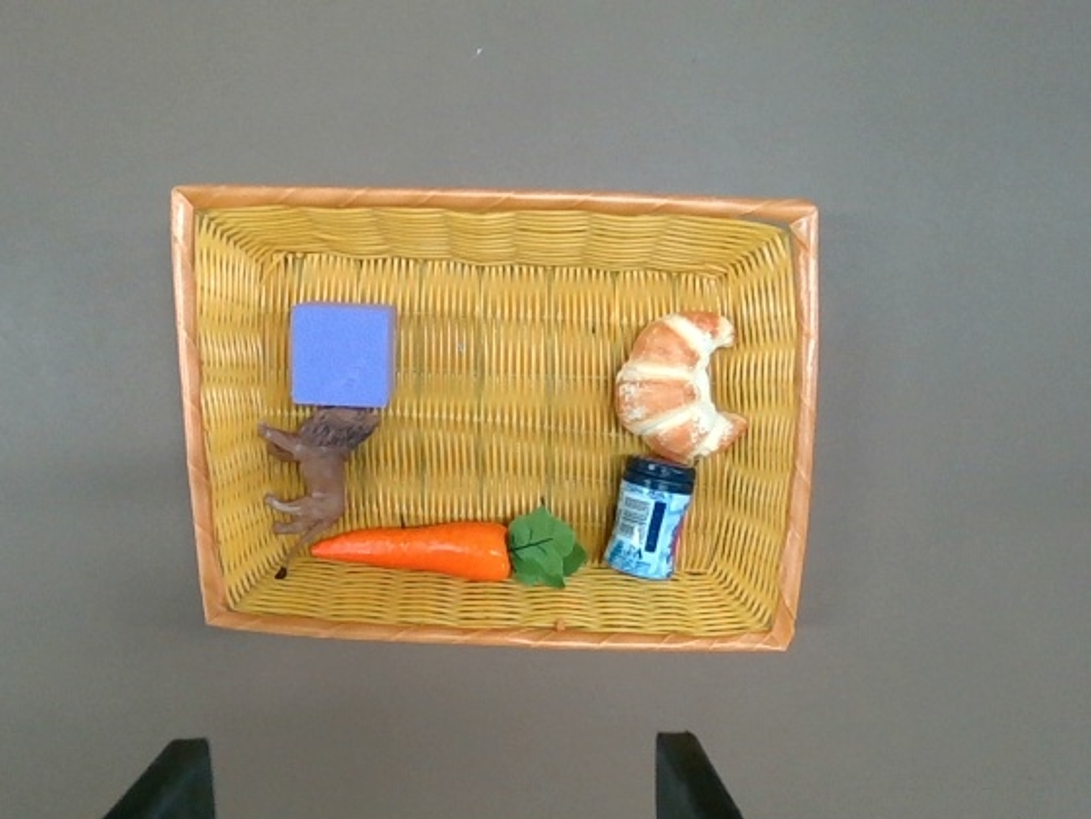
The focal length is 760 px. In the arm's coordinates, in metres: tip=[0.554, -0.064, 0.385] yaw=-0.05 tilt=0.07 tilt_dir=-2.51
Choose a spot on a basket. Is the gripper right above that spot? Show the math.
Basket: at (525, 293)
Where the gripper would land: (495, 469)
Error right in the picture ≈ 0.022 m
Error up in the picture ≈ 0.122 m
Picture right, in the arm's axes = (cos(yaw), sin(yaw)) = (cos(-0.05), sin(-0.05)) = (0.999, -0.050)
Picture up, in the arm's axes = (-sin(yaw), cos(yaw)) = (0.050, 0.999)
Move = error right × picture right + error up × picture up = 0.022 × (0.999, -0.050) + 0.122 × (0.050, 0.999) = (0.028, 0.121) m
Goal = tip + move = (0.554, -0.064) + (0.028, 0.121) = (0.582, 0.057) m
Distance to move = √(0.028² + 0.121²) = 0.124 m
Lined up (within 0.02 m)? 0.124 ≥ 0.02, so no
